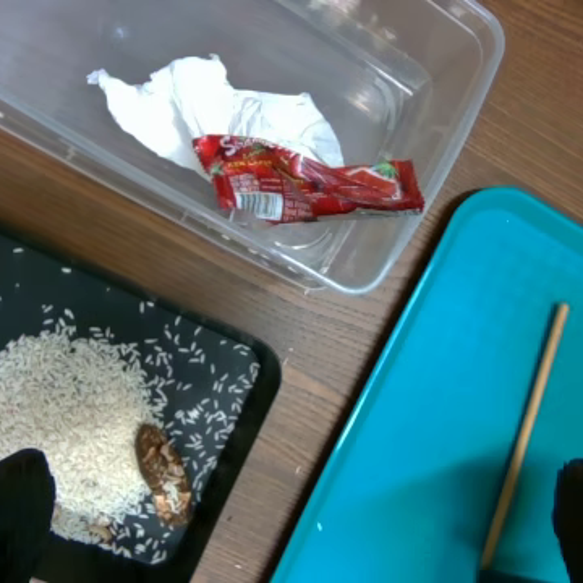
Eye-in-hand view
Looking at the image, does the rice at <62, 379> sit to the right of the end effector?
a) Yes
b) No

b) No

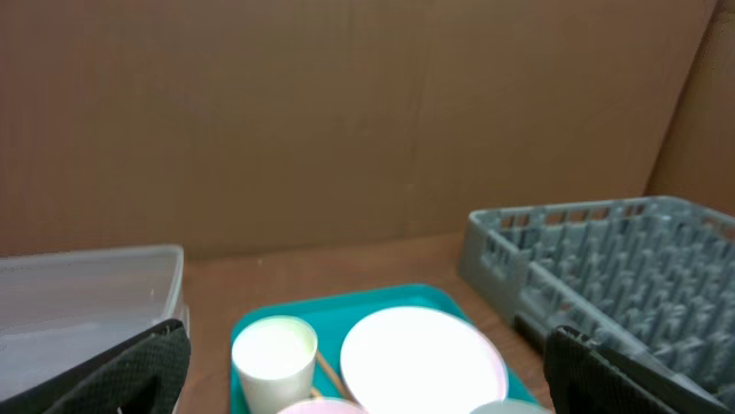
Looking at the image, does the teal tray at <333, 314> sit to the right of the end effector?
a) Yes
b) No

b) No

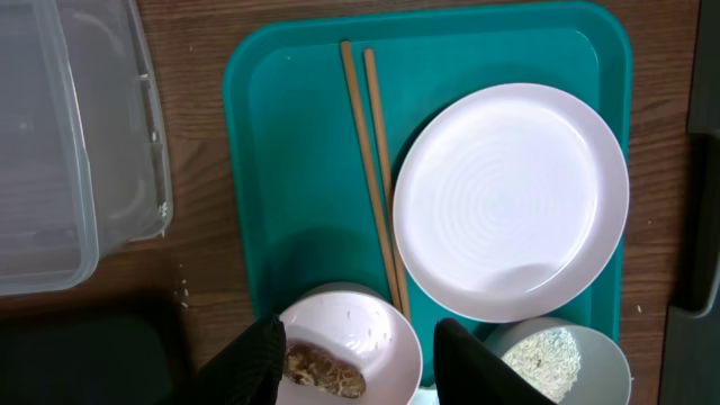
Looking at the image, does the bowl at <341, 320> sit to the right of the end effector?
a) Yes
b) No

b) No

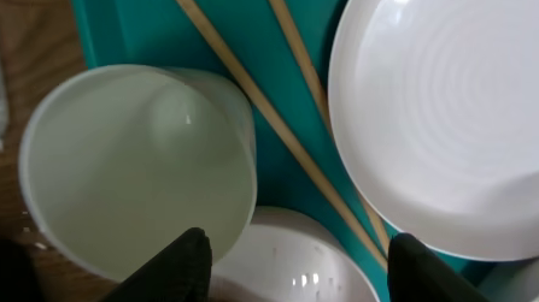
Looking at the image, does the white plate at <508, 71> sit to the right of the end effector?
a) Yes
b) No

a) Yes

